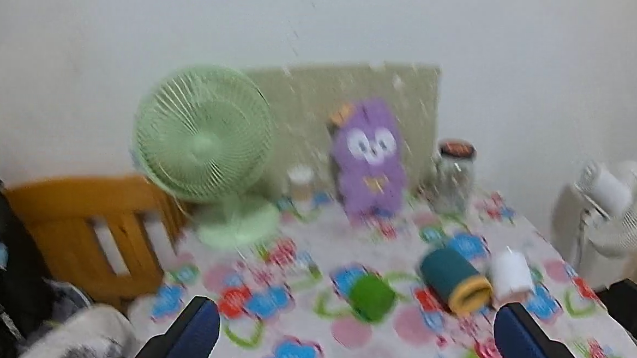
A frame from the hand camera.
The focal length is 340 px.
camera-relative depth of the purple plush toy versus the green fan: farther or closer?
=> Farther.
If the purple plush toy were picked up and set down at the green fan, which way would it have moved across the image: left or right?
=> Left.
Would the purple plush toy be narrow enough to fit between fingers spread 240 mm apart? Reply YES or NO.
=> YES.
